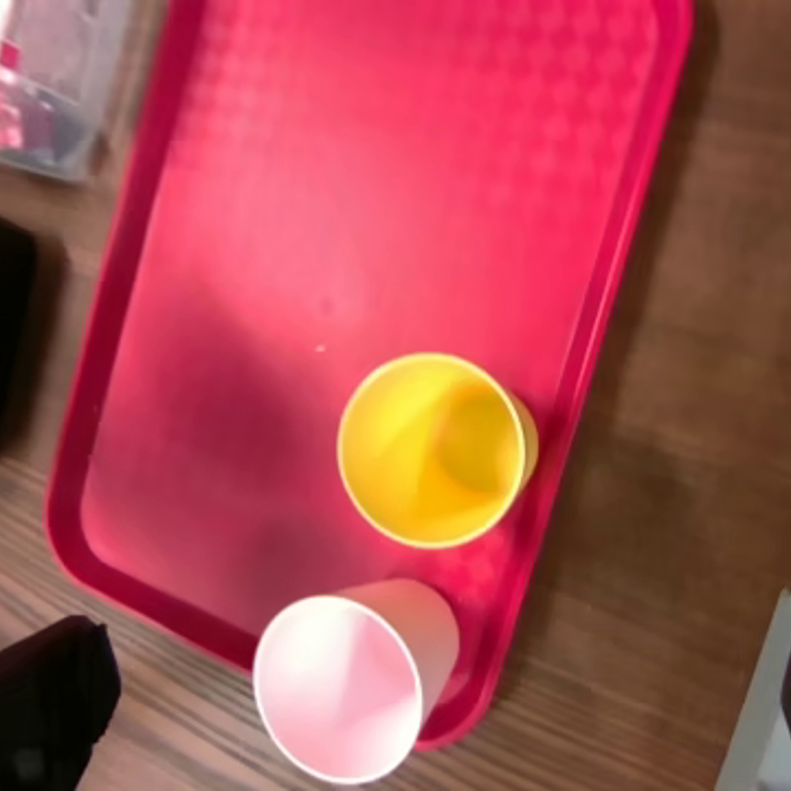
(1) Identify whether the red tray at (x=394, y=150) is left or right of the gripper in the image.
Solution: left
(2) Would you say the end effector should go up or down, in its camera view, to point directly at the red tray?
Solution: up
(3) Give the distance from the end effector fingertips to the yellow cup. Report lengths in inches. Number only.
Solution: 10.1
